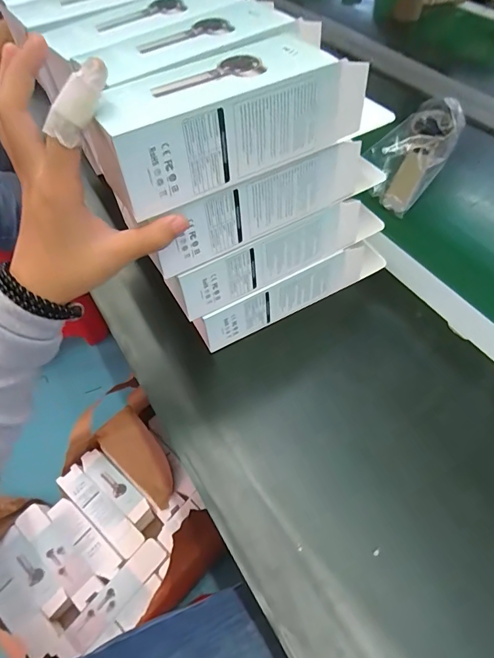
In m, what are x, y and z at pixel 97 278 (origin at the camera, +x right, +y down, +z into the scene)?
(-0.103, -0.035, 0.278)

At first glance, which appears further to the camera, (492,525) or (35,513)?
(35,513)

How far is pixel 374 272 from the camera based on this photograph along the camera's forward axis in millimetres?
464

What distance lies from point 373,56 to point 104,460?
114.5 cm

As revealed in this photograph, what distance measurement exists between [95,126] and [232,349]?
0.803 ft

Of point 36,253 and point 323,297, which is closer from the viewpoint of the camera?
point 36,253

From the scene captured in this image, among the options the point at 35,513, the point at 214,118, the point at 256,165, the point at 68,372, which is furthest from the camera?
the point at 68,372

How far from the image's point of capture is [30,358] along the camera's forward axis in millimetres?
291

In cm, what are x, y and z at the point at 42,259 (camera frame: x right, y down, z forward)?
(-13.3, -4.6, 26.3)

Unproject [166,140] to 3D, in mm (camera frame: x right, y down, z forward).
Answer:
(-46, -108, 233)

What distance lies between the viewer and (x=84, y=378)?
1281mm

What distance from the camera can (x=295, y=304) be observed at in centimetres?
43.2

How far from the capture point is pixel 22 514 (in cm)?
95.4

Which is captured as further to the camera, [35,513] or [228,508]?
[35,513]

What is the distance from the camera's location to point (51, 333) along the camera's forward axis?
289 mm

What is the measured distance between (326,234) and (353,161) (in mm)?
70

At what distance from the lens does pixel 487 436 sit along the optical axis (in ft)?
1.20

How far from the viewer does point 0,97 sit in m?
0.24

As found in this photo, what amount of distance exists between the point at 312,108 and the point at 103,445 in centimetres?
95.7

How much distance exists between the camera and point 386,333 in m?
0.42

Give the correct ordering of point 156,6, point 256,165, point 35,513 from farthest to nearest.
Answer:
point 35,513 → point 156,6 → point 256,165

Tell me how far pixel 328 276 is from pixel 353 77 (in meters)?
0.19

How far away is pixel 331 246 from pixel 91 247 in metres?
0.23
